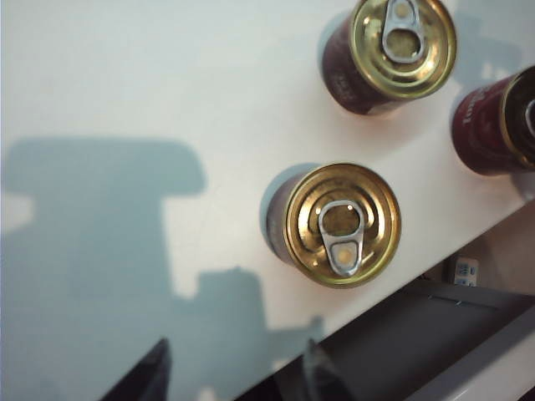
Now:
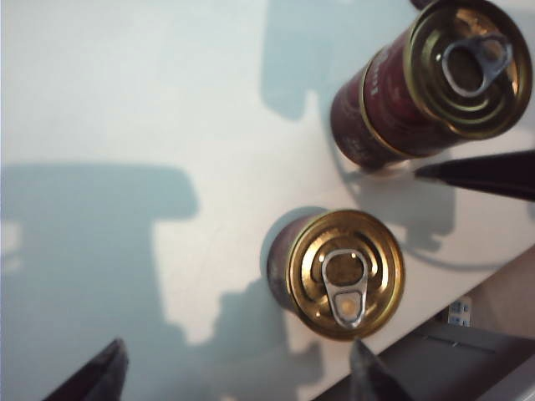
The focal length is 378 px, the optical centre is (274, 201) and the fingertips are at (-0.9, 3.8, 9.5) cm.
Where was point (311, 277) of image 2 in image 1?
[308, 229]
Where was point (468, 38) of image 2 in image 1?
out of view
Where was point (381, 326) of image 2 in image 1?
[377, 273]
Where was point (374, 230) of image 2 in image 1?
[370, 182]
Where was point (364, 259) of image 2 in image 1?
[360, 210]
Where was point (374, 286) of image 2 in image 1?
[371, 236]
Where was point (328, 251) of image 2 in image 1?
[324, 204]
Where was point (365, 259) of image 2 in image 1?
[361, 210]
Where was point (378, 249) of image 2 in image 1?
[374, 200]
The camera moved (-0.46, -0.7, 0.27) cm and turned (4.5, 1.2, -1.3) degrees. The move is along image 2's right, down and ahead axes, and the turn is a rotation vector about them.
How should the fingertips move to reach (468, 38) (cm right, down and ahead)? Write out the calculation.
Match in image 1: out of view, so can't triangulate
Depth by eye ≈ 14.0 cm
Right of the camera = (x - centre x) × depth / focal length = (468 - 274) × 14.0 / 378 = 7.2 cm
Down from the camera = (y - centre y) × depth / focal length = (38 - 201) × 14.0 / 378 = -6.0 cm
Offset = (right, down, depth) - fingertips = (7.2, -6.0, 14.0) - (-0.9, 3.8, 9.5) = (8.1, -9.8, 4.5) cm
Is that point where the fingertips would close? no
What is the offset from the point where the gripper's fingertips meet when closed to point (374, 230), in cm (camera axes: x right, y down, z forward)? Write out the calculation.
Match in image 1: (370, 182)
Lens distortion: small
Corrected for the turn = (370, 182) rotated by (-4.5, -1.2, 1.3) degrees = (362, 214)
Disparity in y = 214 - 230 = -16 px
Pixels from centre = 214 - 201 = 13 px
Depth = (focal length × move down - pixels from centre × move ahead) / disparity = (378 × (-0.7) - 13 × 0.27) / (-16) = (-264.6 - 3.51) / (-16) = -268.11 / (-16) = 16.8 cm
Right of the camera = (x - centre x) × depth / focal length = (374 - 274) × 16.8 / 378 = 4.4 cm
Down from the camera = (y - centre y) × depth / focal length = (230 - 201) × 16.8 / 378 = 1.3 cm
Offset = (right, down, depth) - fingertips = (4.4, 1.3, 16.8) - (-0.9, 3.8, 9.5) = (5.3, -2.5, 7.3) cm
Is that point where the fingertips would close? no
